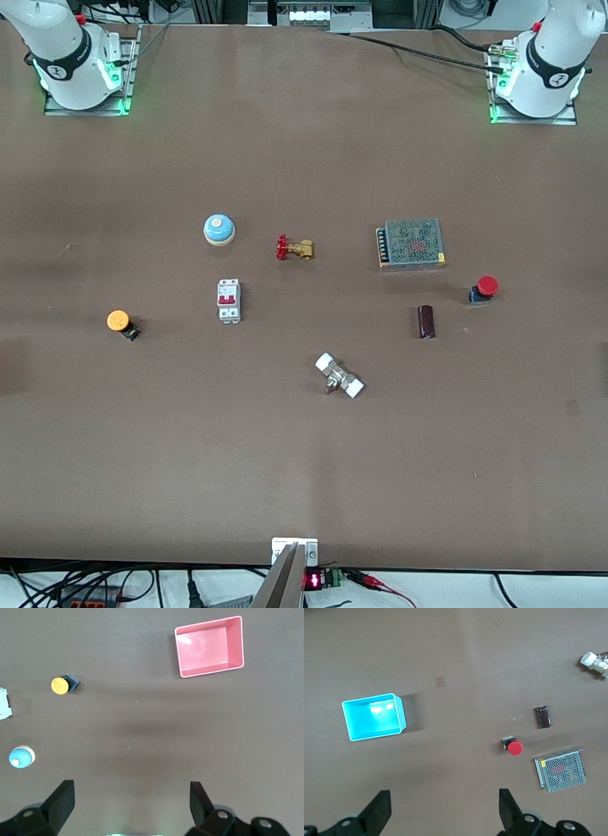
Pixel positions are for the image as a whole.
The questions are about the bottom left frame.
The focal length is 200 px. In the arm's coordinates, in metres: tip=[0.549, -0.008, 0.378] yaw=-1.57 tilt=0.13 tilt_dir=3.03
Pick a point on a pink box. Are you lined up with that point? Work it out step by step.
Pink box: pixel (212, 671)
Spot straight below the gripper: (143, 701)
Error right in the picture ≈ 0.161 m
Error up in the picture ≈ 0.082 m
Picture right, in the arm's axes = (cos(yaw), sin(yaw)) = (cos(-1.57), sin(-1.57)) = (0.001, -1.000)
Picture up, in the arm's axes = (-sin(yaw), cos(yaw)) = (1.000, 0.001)
Move = error right · picture right + error up · picture up = 0.161 · (0.001, -1.000) + 0.082 · (1.000, 0.001) = (0.082, -0.161) m
Goal = tip + move = (0.549, -0.008) + (0.082, -0.161) = (0.631, -0.169) m
Length of the move = √(0.082² + (-0.161)²) = 0.181 m
Lined up (within 0.02 m)? 0.181 ≥ 0.02, so no
